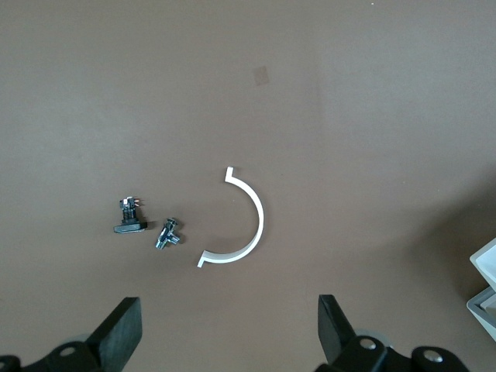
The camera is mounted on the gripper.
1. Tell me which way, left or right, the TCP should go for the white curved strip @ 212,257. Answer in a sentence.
With respect to the fingers, the white curved strip @ 212,257 is located on the left.
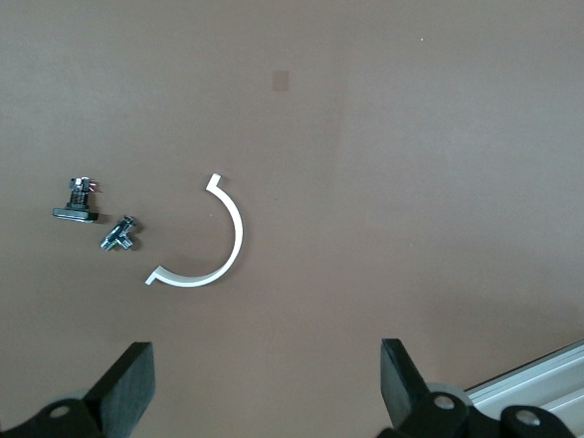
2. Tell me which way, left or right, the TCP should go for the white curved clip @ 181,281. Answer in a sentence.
With respect to the fingers, the white curved clip @ 181,281 is located on the left.
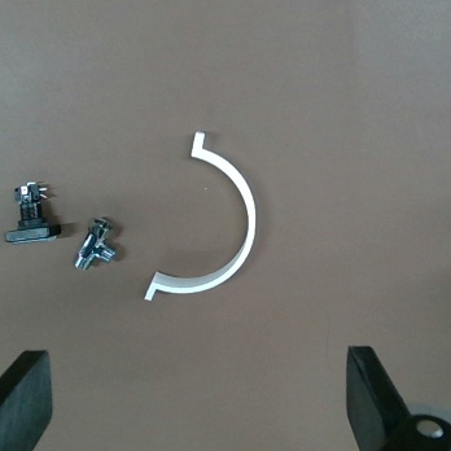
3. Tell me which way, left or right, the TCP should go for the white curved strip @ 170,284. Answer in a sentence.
With respect to the fingers, the white curved strip @ 170,284 is located on the left.
